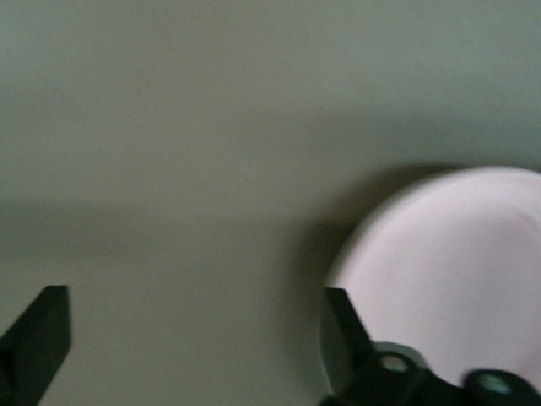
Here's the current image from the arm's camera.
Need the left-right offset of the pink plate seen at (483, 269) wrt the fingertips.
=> To be in line with the pink plate seen at (483, 269), the fingertips should slide 0.178 m right.
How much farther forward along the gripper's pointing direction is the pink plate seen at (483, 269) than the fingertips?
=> Counting only the direction the gripper points, the pink plate seen at (483, 269) is ahead of the jaw tips by 0.139 m.
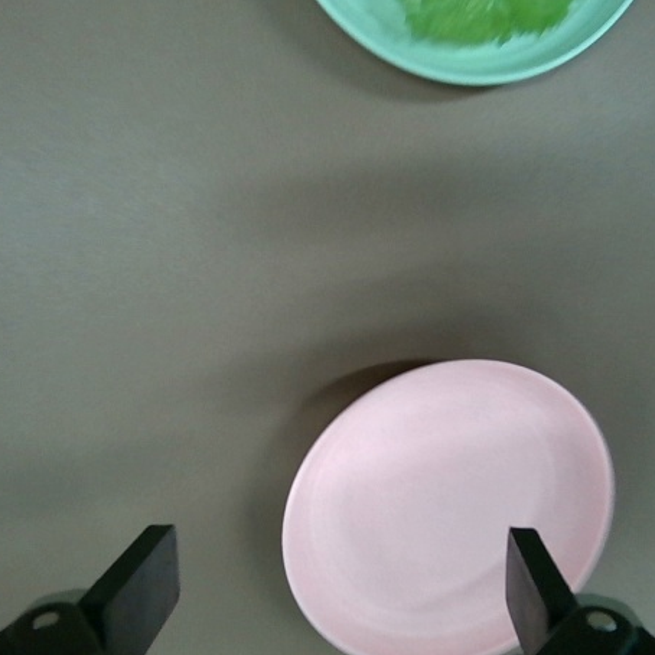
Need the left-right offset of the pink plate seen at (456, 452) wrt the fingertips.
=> To be in line with the pink plate seen at (456, 452), the fingertips should slide 0.059 m right.
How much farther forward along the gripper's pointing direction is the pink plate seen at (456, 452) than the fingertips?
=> Counting only the direction the gripper points, the pink plate seen at (456, 452) is ahead of the jaw tips by 0.175 m.
